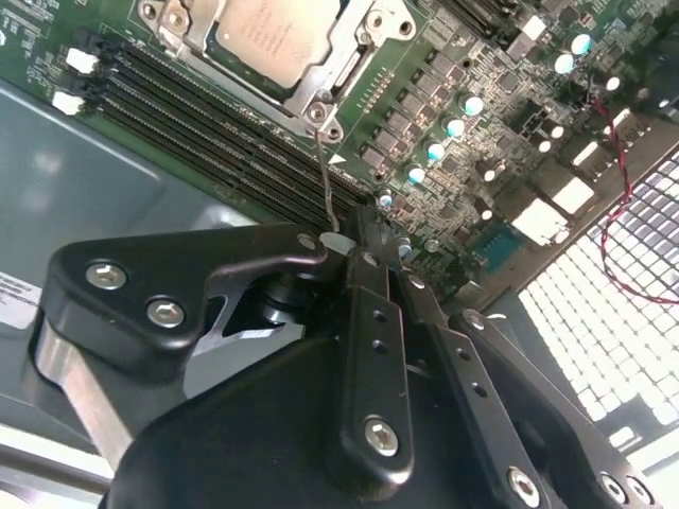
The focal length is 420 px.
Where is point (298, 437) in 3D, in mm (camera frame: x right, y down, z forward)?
(-6, 28, 64)

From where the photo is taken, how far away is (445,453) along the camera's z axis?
72mm

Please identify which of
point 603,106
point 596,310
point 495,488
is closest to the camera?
point 495,488

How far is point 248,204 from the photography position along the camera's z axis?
22.9 centimetres

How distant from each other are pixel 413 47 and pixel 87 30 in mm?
138

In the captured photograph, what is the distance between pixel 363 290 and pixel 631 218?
14.7cm

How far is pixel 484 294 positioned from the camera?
0.232 meters

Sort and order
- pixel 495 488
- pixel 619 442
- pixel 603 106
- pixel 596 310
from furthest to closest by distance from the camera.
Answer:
pixel 603 106 > pixel 596 310 > pixel 619 442 > pixel 495 488

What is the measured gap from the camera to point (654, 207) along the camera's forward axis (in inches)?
6.79

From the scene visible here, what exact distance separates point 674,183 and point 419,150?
0.109 meters

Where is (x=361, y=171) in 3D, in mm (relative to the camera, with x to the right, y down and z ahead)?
(12, -43, 221)

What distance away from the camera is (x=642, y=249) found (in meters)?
0.168

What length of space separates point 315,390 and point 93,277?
1.67 inches

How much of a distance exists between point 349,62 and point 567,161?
0.116m

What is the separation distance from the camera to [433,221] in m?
0.236

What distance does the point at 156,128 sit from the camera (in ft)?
0.672

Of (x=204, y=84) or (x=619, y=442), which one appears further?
(x=204, y=84)

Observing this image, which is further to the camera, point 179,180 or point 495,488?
point 179,180

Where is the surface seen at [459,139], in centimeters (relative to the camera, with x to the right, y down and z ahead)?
(6.2, -5.7, 21.2)

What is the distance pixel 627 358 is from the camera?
0.501 feet

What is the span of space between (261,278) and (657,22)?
210 mm

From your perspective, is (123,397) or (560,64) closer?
(123,397)

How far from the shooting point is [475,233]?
0.241 metres
